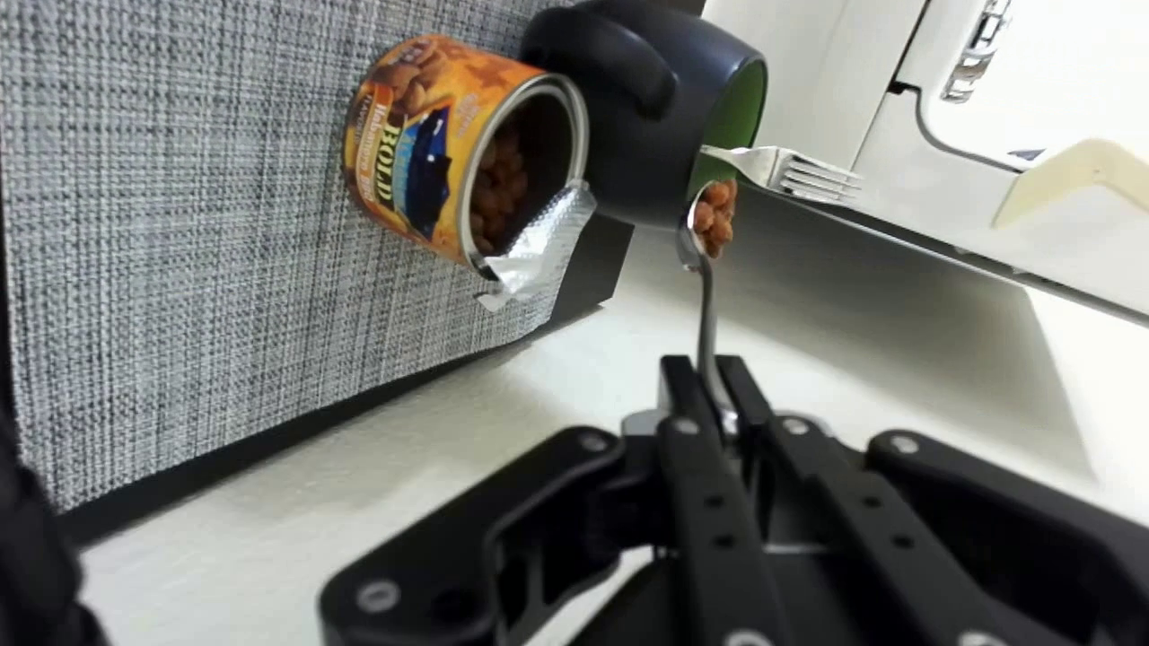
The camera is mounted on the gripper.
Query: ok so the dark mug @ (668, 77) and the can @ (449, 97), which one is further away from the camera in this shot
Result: The dark mug.
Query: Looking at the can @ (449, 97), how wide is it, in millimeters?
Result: 83 mm.
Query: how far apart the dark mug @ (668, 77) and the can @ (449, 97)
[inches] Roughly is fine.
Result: 4 in.
